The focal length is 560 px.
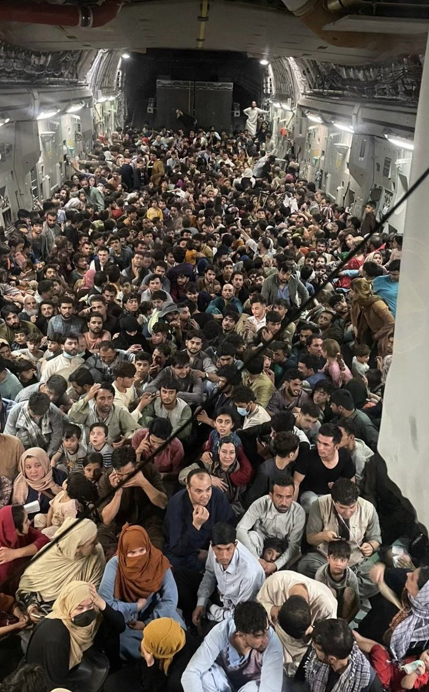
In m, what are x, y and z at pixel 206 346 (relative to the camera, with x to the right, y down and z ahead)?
(-0.07, 0.01, 4.48)

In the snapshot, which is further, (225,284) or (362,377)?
(225,284)

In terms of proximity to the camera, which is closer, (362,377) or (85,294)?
(362,377)

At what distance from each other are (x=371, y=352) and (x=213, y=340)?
4.39 ft

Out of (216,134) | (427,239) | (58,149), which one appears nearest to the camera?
(427,239)

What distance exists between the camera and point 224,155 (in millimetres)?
15382

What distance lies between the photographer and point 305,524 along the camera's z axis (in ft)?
9.82

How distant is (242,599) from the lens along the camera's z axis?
8.58 feet

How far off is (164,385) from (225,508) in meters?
0.97

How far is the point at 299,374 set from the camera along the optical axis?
3871 mm

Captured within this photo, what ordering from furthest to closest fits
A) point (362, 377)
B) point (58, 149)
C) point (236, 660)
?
point (58, 149) > point (362, 377) > point (236, 660)

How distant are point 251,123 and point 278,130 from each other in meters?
3.10

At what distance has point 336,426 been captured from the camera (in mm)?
3178

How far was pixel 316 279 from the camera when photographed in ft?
19.7

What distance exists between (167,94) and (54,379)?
19302mm

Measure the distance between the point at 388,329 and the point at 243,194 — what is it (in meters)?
8.29

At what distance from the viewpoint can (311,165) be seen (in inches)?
523

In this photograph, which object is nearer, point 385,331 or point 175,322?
point 385,331

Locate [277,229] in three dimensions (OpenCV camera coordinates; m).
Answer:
(0.93, -1.72, 8.28)

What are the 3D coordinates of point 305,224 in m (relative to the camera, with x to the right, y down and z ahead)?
(1.39, -1.85, 8.59)

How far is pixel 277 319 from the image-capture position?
182 inches

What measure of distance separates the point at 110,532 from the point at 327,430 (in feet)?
4.28

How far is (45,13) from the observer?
19.7 ft
